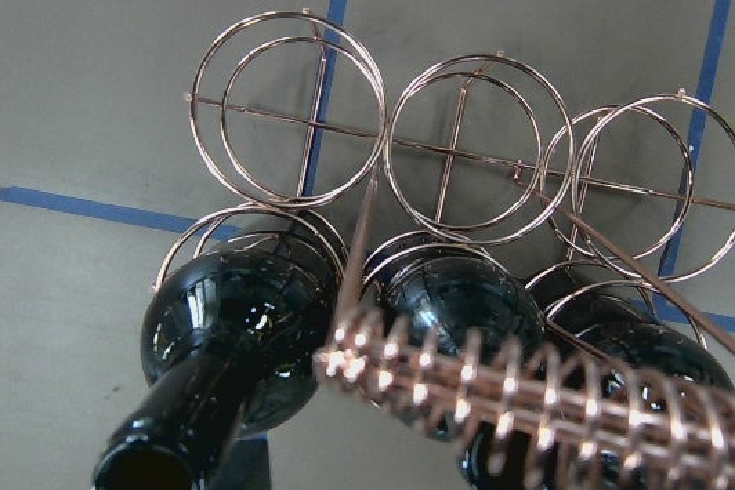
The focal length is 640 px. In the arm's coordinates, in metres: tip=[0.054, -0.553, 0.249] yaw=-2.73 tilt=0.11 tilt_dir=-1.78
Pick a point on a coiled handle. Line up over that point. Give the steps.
Coiled handle: at (734, 471)
Spot straight below the gripper: (408, 295)
Error right in the picture ≈ 0.030 m
Error up in the picture ≈ 0.022 m (measured in the arm's xy plane; from this camera angle, the point appears below the landing spot)
Picture right, in the arm's axes = (cos(yaw), sin(yaw)) = (cos(-2.73), sin(-2.73)) = (-0.916, -0.400)
Picture up, in the arm's axes = (-sin(yaw), cos(yaw)) = (0.400, -0.916)
Move = error right × picture right + error up × picture up = 0.030 × (-0.916, -0.400) + 0.022 × (0.400, -0.916) = (-0.019, -0.032) m
New position = tip + move = (0.054, -0.553) + (-0.019, -0.032) = (0.035, -0.585) m
Distance to move = √((-0.019)² + (-0.032)²) = 0.037 m
Lined up before the move (within 0.02 m)? 0.037 ≥ 0.02, so no
